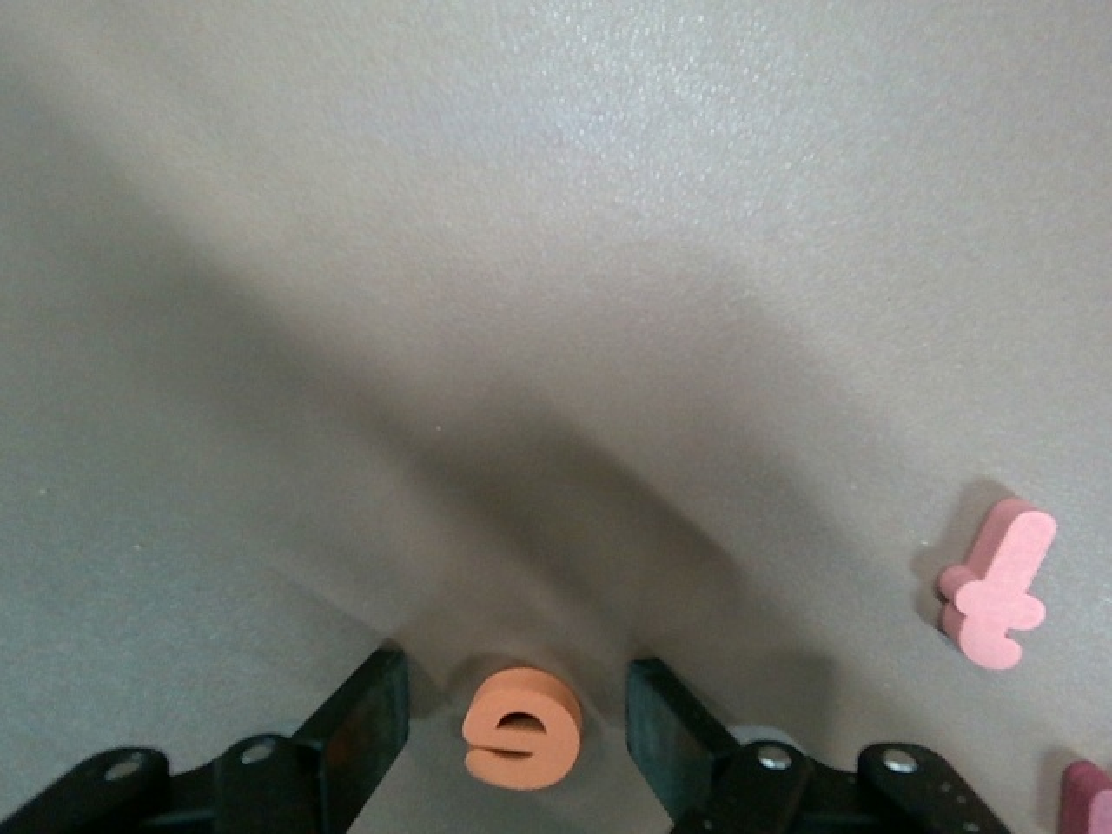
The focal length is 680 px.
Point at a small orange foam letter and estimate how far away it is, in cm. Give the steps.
Position in the image: (523, 725)
Opposite edges: (522, 668), (522, 789)
Apparent size = 789 − 668 = 121 px
Physical size ≈ 2.6 cm
Depth = focal length × physical size / apparent size = 680 × 2.6 / 121 = 14.6 cm
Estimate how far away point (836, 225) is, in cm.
12.1
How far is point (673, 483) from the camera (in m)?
0.14
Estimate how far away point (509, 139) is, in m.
0.12
